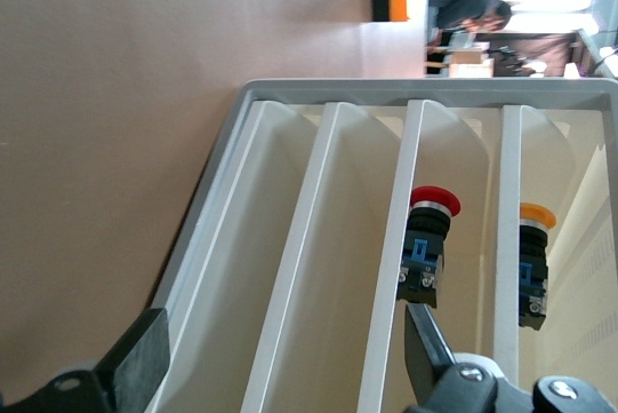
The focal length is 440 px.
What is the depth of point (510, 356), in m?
0.225
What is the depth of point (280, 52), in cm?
45.0
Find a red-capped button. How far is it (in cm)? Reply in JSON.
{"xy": [427, 245], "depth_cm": 29.0}
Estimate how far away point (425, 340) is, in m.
0.125
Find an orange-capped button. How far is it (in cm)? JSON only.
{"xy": [534, 256], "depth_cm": 29.1}
